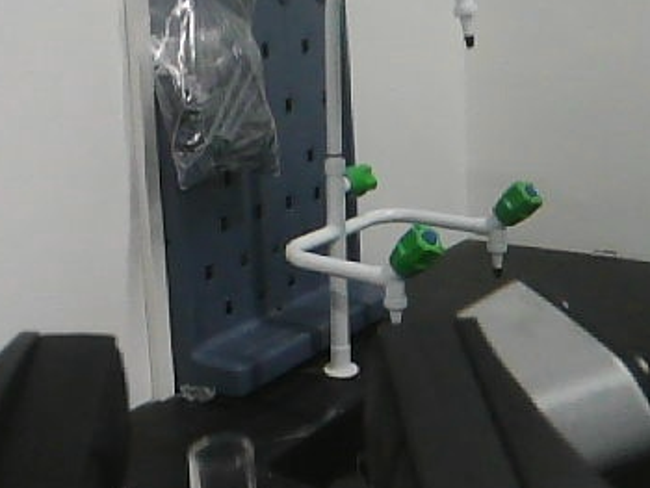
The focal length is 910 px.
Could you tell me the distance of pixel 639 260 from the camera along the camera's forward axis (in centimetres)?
165.8

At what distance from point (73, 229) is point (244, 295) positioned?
0.292 m

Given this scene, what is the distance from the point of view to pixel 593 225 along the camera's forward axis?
169.0 centimetres

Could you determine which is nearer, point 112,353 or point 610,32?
point 112,353

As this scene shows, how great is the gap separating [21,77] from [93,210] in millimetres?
179

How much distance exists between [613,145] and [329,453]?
849 millimetres

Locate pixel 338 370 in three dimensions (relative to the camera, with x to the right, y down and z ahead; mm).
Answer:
(17, 160, 1191)

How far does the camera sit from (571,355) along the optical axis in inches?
13.43

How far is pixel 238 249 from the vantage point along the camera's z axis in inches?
47.15

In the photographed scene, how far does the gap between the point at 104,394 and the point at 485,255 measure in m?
1.637

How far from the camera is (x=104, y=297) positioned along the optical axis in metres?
1.049

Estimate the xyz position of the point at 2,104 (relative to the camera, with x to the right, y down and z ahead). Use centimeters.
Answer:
(-32.5, -14.0, 89.6)

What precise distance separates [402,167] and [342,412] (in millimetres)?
608

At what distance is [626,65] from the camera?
5.159 ft

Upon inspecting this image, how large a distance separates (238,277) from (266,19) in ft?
1.127

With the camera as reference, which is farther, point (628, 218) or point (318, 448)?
point (628, 218)

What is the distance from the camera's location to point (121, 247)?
1060 millimetres

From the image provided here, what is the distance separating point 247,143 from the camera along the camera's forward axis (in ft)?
3.569

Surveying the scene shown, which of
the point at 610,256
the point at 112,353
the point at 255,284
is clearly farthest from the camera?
the point at 610,256

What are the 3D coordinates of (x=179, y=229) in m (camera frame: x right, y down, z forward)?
(-0.175, -0.017, 1.095)

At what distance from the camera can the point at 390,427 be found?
10.4 centimetres

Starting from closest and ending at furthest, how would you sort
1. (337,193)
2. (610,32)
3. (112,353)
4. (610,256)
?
(112,353)
(337,193)
(610,32)
(610,256)

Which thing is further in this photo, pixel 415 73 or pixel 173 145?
pixel 415 73
